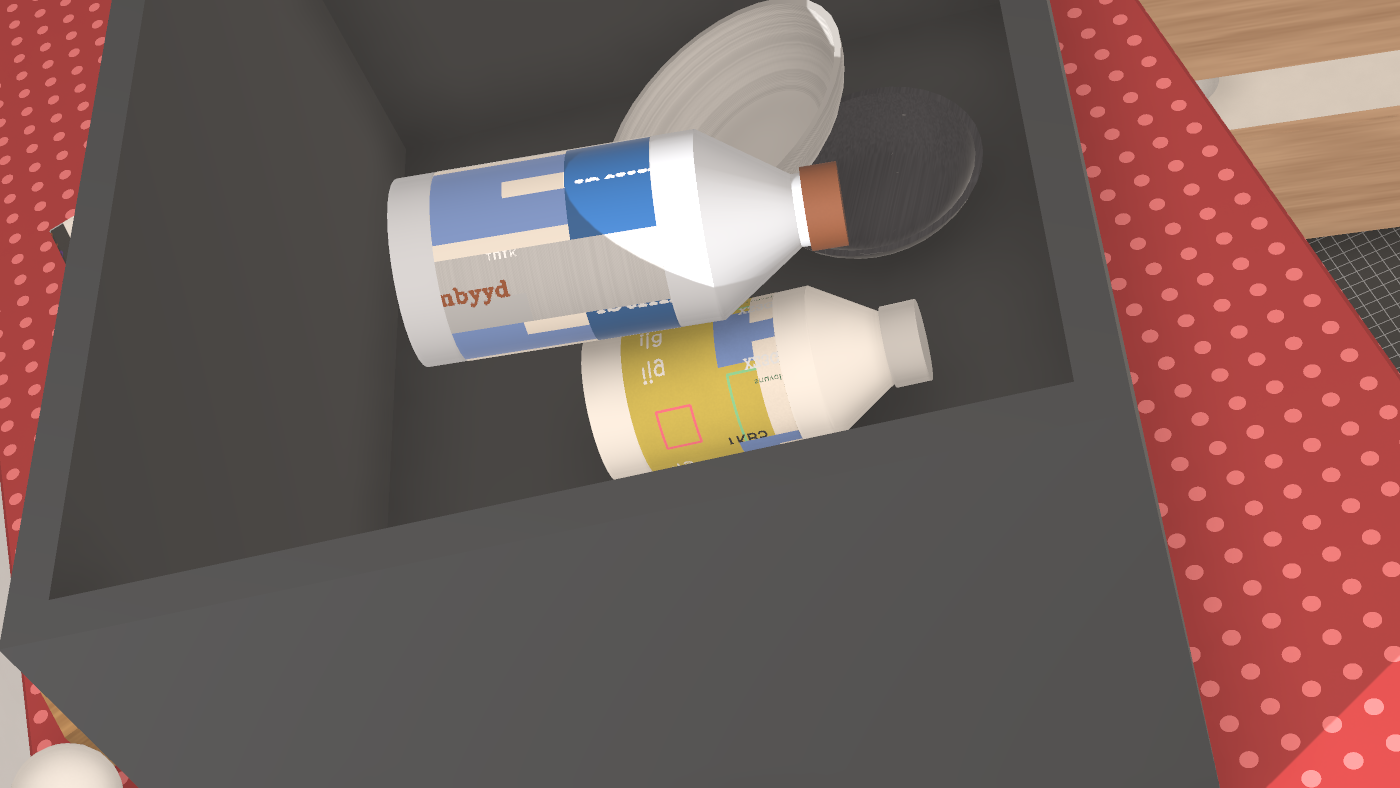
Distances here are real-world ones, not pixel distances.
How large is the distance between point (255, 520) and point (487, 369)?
0.178 m

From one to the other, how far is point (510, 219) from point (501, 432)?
0.134 m

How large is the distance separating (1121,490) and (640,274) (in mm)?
251

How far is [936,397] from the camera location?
83.0cm

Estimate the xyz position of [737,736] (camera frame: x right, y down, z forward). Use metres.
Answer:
(0.011, 0.098, 0.644)

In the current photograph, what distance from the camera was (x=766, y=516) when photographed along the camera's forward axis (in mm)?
561

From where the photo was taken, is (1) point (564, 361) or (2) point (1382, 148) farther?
(2) point (1382, 148)

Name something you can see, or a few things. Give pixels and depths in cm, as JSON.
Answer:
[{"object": "bottle", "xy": [596, 242], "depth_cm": 76.5}]

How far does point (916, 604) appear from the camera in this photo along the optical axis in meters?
0.595

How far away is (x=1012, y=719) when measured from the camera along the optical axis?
25.36 inches

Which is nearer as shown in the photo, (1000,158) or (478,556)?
(478,556)

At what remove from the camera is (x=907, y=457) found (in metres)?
0.546

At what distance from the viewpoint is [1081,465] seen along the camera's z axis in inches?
21.67

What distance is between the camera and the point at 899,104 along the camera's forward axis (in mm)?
904

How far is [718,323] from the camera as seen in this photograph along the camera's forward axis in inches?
31.73

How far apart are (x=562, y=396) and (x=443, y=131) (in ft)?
0.552

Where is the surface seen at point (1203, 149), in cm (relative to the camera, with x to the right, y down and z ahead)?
(19.5, -9.4, 86.9)

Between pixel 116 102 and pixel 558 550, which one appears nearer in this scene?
pixel 558 550
